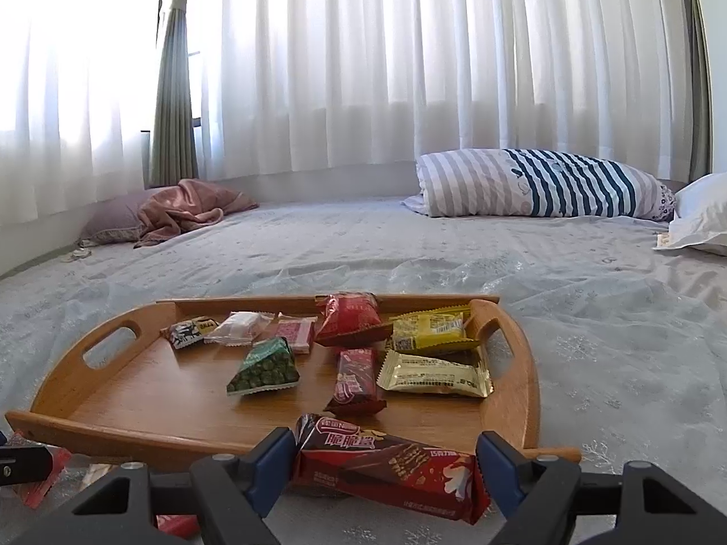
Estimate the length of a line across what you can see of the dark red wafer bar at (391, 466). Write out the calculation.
Actual span ≈ 2.2 cm
Edges: (383, 503), (399, 437)
Span in pixels = √((399 - 383)² + (503 - 437)²) = 68 px
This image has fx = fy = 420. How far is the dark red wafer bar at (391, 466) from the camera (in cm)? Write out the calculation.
Distance = focal length × actual span / span in pixels = 420 × 2.2 / 68 = 13.6 cm
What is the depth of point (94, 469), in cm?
18.8
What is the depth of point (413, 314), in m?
0.385
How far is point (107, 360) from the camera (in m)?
0.324
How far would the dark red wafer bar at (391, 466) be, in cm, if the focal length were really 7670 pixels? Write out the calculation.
Distance = focal length × actual span / span in pixels = 7670 × 2.2 / 68 = 248.1 cm
